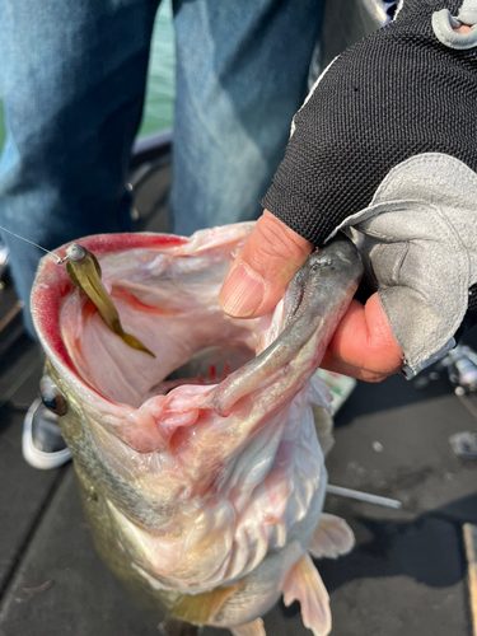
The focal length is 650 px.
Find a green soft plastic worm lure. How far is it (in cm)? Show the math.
Position in the image: (97, 291)
Endpoints: (69, 246), (153, 356)
Size in the image = sqrt((153 - 69)**2 + (356 - 246)**2) = 138 px
True size ~ 6.0 cm
Distance from the camera = focal length * true size / size in the image = 650 * 6.0 / 138 = 28.3 cm
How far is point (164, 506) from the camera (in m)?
0.280
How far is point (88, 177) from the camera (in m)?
0.417
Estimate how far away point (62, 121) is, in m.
0.371
